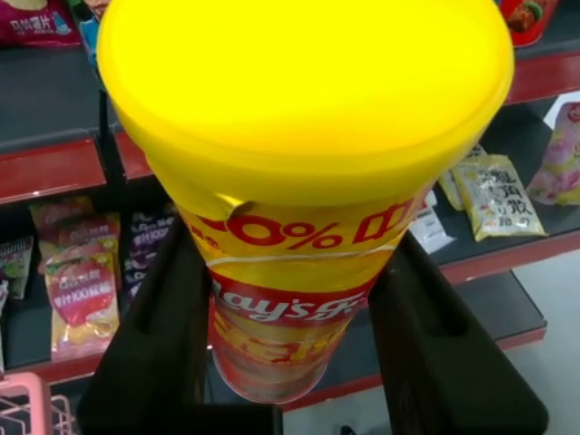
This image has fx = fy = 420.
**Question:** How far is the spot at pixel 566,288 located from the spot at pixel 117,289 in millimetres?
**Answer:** 1316 millimetres

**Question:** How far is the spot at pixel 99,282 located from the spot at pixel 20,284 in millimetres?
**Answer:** 155 millimetres

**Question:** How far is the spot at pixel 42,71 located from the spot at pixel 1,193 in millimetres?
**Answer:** 138 millimetres

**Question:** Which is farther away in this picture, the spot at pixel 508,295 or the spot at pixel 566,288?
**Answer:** The spot at pixel 566,288

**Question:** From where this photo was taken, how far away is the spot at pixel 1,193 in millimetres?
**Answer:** 331 millimetres

